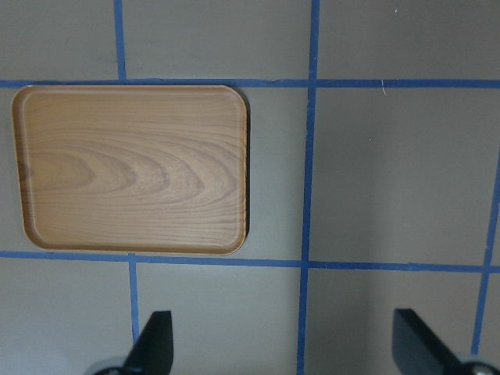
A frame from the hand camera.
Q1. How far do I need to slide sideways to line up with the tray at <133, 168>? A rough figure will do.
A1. That's 17 centimetres to the left.

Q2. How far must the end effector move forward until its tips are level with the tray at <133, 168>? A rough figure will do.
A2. Roughly 33 centimetres.

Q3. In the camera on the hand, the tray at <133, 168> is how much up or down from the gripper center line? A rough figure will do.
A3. Estimate: 5 centimetres up.

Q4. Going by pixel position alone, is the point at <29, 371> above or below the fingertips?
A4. In the image, the point at <29, 371> is below the fingertips.

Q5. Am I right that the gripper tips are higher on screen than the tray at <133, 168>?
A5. No.

